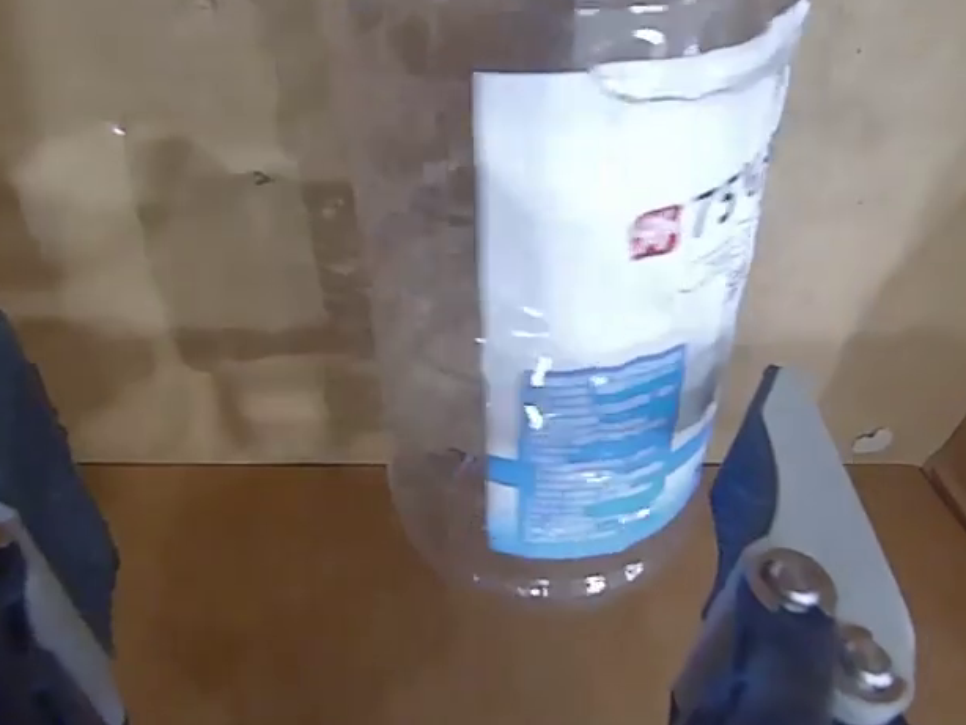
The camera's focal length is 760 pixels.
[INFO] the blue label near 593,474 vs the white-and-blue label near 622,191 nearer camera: the white-and-blue label
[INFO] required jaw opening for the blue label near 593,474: 39 mm
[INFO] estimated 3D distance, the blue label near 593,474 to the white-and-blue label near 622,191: 49 mm
